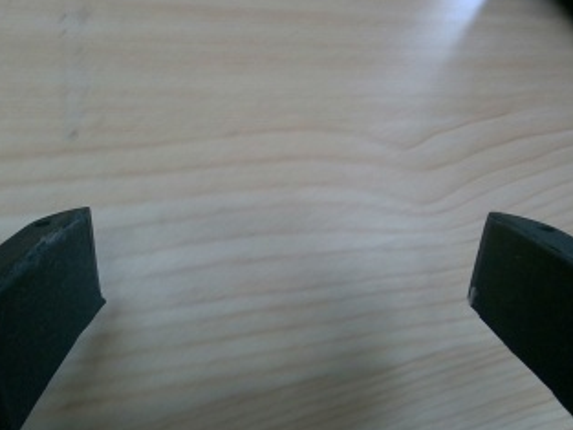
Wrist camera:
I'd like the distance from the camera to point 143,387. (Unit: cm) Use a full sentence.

The z-distance from the camera to point 143,387 is 9.7 cm.

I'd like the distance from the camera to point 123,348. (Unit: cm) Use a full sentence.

The z-distance from the camera to point 123,348 is 10.0 cm.

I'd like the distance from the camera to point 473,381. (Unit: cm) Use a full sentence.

The z-distance from the camera to point 473,381 is 11.8 cm.

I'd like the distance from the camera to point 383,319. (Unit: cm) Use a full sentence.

The z-distance from the camera to point 383,319 is 12.1 cm.

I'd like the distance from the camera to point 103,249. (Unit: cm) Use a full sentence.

The z-distance from the camera to point 103,249 is 11.2 cm.

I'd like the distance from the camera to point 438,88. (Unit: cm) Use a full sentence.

The z-distance from the camera to point 438,88 is 18.4 cm.

